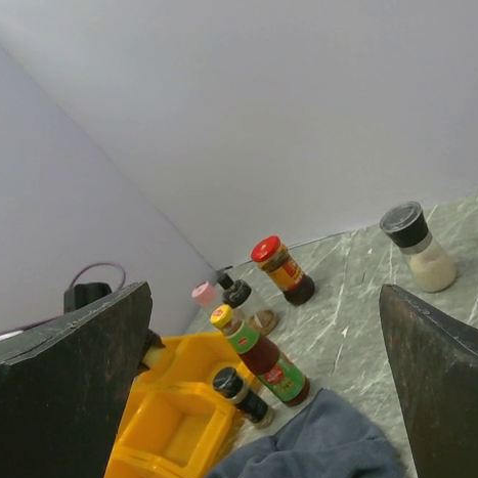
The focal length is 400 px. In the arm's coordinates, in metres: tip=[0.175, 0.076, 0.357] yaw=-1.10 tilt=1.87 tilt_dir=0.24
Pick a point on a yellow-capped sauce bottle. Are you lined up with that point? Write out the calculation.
Yellow-capped sauce bottle: pixel (261, 355)
Where the gripper would land, going straight down: below the picture
Error right in the picture ≈ -0.204 m
Error up in the picture ≈ 0.292 m
Picture right, in the arm's axes = (cos(yaw), sin(yaw)) = (cos(-1.10), sin(-1.10)) = (0.454, -0.891)
Picture up, in the arm's axes = (-sin(yaw), cos(yaw)) = (0.891, 0.454)
Move = error right × picture right + error up × picture up = -0.204 × (0.454, -0.891) + 0.292 × (0.891, 0.454) = (0.168, 0.314) m
Goal = tip + move = (0.175, 0.076) + (0.168, 0.314) = (0.343, 0.390) m
Length of the move = √(0.168² + 0.314²) = 0.356 m
Lined up (within 0.02 m)? 0.356 ≥ 0.02, so no
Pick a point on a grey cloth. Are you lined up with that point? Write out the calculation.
Grey cloth: pixel (332, 449)
Where the gripper would land, going straight down: below the picture
Error right in the picture ≈ -0.156 m
Error up in the picture ≈ 0.177 m
Picture right, in the arm's axes = (cos(yaw), sin(yaw)) = (cos(-1.10), sin(-1.10)) = (0.454, -0.891)
Picture up, in the arm's axes = (-sin(yaw), cos(yaw)) = (0.891, 0.454)
Move = error right × picture right + error up × picture up = -0.156 × (0.454, -0.891) + 0.177 × (0.891, 0.454) = (0.087, 0.219) m
Goal = tip + move = (0.175, 0.076) + (0.087, 0.219) = (0.262, 0.295) m
Length of the move = √(0.087² + 0.219²) = 0.236 m
Lined up (within 0.02 m)? 0.236 ≥ 0.02, so no
